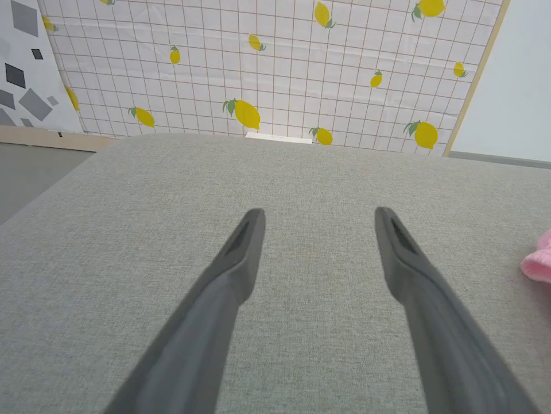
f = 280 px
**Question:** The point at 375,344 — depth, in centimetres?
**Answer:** About 17.7 centimetres from the camera.

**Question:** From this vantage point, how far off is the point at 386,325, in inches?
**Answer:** 7.3 inches or so.

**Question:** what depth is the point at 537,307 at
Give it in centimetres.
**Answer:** The camera is 19.4 centimetres from the point at 537,307.

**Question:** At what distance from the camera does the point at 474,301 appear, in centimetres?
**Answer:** 19.8 centimetres.

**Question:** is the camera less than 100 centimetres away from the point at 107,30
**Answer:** yes

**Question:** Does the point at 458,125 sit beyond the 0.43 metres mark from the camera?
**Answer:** yes

